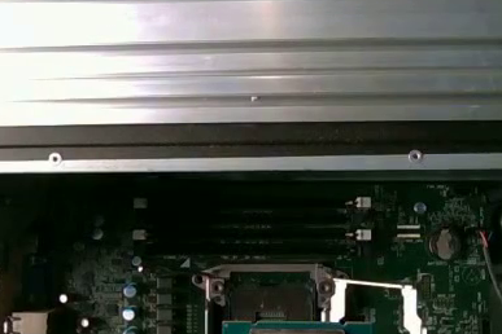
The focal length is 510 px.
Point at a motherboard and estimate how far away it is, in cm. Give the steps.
Pixel: (160, 262)
Edges: (76, 316), (487, 314)
Span in the image = sqrt((487 - 76)^2 + (316 - 314)^2) = 411 px
True span ≈ 27.0 cm
Distance from the camera = focal length * true span / span in the image = 510 * 27.0 / 411 = 33.5 cm
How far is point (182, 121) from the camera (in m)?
0.37
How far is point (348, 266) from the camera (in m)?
0.34
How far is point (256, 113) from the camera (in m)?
0.37
